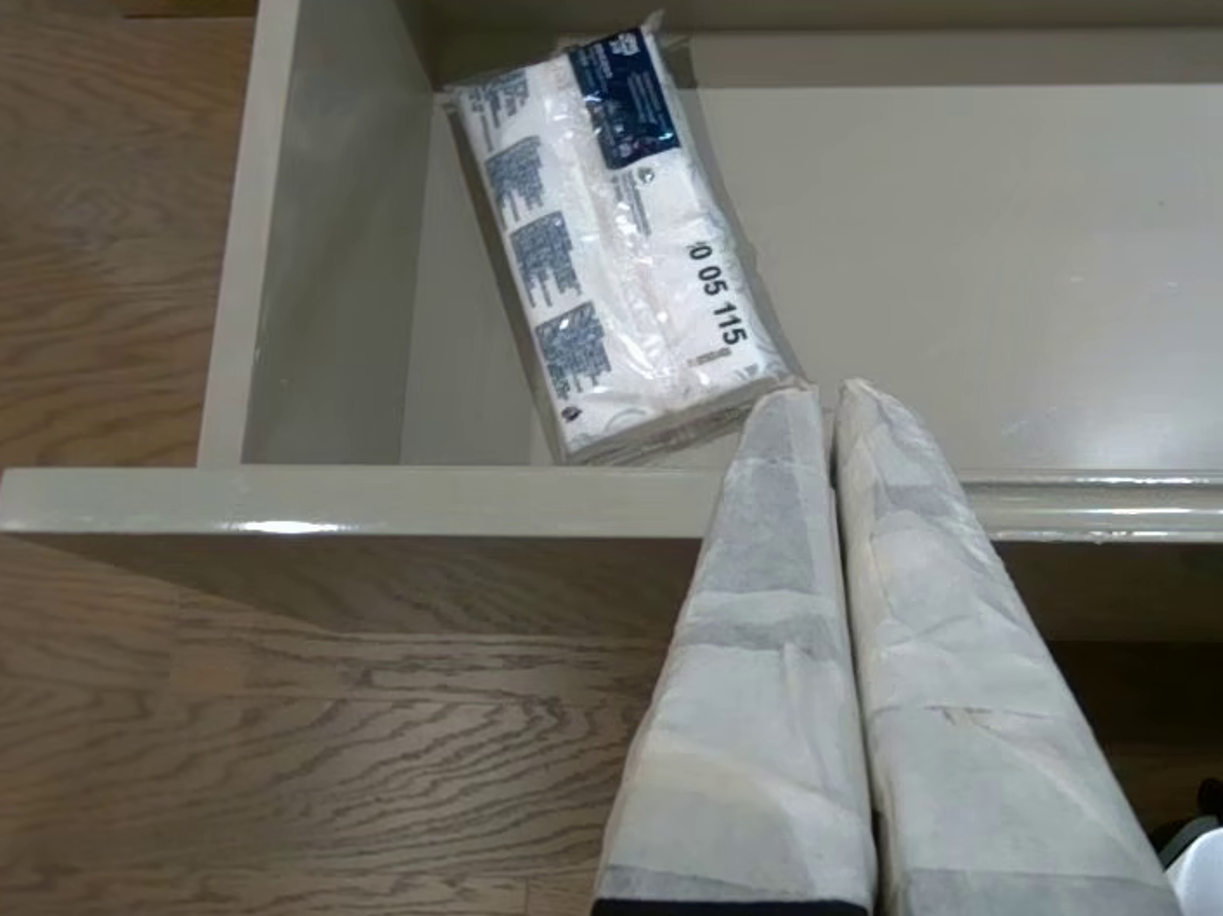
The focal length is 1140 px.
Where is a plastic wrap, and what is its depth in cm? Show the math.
Position in the image: (650, 352)
Edge pixels: (509, 284), (722, 212)
Size in pixels = √((722 − 509)² + (284 − 212)²) = 225 px
Physical size ≈ 10.1 cm
Depth = focal length × physical size / size in pixels = 1140 × 10.1 / 225 = 51.2 cm
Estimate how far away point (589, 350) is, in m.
0.491
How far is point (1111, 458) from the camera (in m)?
0.510
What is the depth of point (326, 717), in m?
0.885
